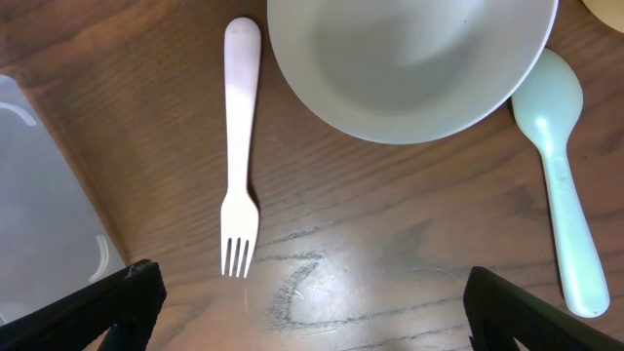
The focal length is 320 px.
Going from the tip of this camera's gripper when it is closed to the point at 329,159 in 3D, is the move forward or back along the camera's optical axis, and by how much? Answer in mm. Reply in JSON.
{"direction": "forward", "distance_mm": 101}

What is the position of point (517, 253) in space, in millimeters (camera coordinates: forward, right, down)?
(189, 126, 48)

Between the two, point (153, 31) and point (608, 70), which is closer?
point (608, 70)

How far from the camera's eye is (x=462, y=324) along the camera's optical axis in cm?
20.2

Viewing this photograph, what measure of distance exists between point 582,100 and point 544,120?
2.6cm

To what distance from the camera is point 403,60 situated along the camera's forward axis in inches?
7.07

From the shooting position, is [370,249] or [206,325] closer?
[370,249]

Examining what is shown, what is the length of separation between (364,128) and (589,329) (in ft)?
0.362

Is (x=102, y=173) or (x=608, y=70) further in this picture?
(x=102, y=173)

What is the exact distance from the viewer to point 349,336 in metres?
0.216

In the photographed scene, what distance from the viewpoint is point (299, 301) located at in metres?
0.217

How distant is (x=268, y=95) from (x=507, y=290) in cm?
15.9

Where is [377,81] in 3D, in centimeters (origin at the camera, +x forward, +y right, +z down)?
(18.3, 4.0, -5.4)

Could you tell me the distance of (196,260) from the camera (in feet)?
0.732

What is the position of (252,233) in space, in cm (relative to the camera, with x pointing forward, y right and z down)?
(20.9, -3.8, 3.9)

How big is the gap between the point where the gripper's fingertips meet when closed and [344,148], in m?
0.113

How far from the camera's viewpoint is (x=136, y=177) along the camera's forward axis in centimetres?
21.8

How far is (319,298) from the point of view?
215mm

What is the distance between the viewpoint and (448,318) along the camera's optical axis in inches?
7.99

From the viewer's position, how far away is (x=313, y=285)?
0.213 meters

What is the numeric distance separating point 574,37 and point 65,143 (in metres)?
0.322

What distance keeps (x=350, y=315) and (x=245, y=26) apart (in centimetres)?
19.5

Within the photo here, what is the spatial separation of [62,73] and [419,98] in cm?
23.5

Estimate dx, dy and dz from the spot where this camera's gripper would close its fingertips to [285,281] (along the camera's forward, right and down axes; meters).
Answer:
(0.121, -0.016, 0.038)

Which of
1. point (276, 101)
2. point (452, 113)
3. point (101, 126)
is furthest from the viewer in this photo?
point (101, 126)

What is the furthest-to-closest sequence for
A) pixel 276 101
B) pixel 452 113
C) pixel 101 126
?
pixel 101 126 > pixel 276 101 > pixel 452 113

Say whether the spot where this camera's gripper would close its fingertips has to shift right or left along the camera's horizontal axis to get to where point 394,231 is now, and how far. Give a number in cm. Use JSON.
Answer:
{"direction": "right", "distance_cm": 5.4}
